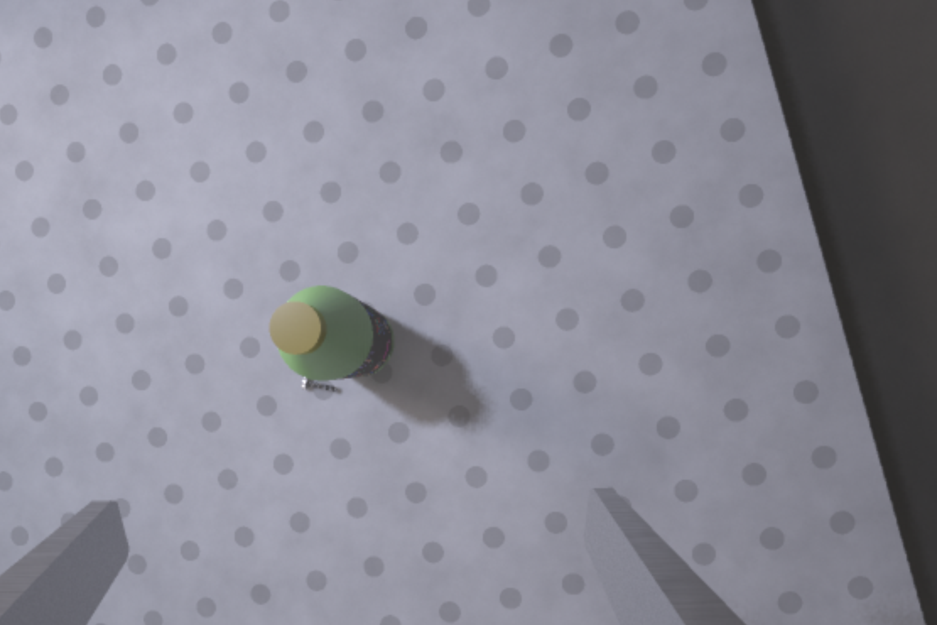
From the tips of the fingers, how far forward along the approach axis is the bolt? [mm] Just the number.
361
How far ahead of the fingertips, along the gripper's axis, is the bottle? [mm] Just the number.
229
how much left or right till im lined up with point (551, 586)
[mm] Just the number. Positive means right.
141
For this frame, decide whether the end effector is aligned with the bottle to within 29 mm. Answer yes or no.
no
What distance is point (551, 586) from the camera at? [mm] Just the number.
476
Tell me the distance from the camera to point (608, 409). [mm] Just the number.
465
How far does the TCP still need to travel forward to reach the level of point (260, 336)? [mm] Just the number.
390
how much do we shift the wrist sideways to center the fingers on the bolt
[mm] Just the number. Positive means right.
-65
